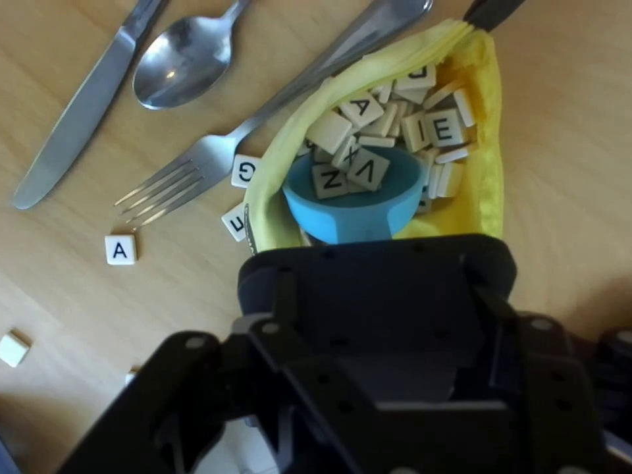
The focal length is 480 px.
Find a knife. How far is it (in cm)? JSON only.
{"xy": [72, 132], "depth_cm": 30.2}
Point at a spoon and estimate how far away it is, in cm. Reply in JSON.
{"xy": [184, 63], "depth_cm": 27.1}
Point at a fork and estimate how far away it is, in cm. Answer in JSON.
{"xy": [198, 170], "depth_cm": 29.6}
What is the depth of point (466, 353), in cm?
13.5
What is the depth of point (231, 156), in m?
0.290
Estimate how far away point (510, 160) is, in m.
0.269
